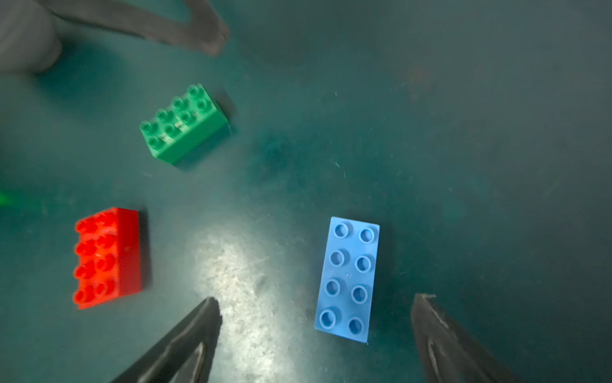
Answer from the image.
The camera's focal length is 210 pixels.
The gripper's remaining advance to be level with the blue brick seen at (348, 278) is 3.3 cm.
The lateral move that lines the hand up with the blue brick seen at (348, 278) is 2.4 cm right.
